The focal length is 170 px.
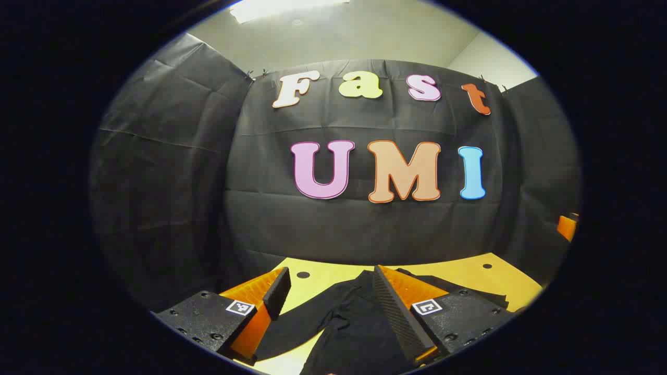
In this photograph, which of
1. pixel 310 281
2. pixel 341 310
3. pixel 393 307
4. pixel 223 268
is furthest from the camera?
pixel 223 268

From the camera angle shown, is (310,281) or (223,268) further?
(223,268)

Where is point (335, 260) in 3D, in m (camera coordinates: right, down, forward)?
(0.013, 0.394, 0.745)

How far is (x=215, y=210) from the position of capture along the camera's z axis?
75.9 centimetres

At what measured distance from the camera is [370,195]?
2.352 feet

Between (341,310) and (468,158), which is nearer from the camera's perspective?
(341,310)

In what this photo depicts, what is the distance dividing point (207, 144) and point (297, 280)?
876 mm

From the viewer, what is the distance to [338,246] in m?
0.743

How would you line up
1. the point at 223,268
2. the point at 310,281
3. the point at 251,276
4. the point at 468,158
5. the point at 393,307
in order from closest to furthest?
the point at 393,307 → the point at 310,281 → the point at 468,158 → the point at 223,268 → the point at 251,276

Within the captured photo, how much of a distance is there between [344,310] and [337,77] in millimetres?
1224

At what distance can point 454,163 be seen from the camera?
2.056ft

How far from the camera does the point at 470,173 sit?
1.931ft

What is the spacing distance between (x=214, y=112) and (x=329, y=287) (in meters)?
1.147

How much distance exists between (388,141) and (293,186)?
1.695 ft

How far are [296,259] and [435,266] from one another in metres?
0.653

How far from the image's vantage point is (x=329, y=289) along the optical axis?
1.484ft

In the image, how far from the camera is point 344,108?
2.482ft

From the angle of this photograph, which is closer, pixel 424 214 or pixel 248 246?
pixel 424 214

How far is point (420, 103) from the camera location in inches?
25.94

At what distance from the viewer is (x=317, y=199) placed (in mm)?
766

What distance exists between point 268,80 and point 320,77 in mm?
428

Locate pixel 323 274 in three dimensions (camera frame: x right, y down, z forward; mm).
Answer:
(-34, 376, 564)

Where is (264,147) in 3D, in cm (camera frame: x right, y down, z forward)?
(-38.1, -27.0, 84.1)
